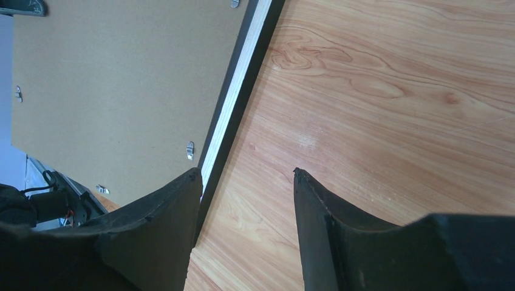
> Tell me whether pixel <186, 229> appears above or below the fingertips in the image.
below
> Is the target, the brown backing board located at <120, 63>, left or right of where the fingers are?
left
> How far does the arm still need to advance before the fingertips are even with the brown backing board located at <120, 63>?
186 mm
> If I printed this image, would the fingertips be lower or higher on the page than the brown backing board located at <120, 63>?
lower
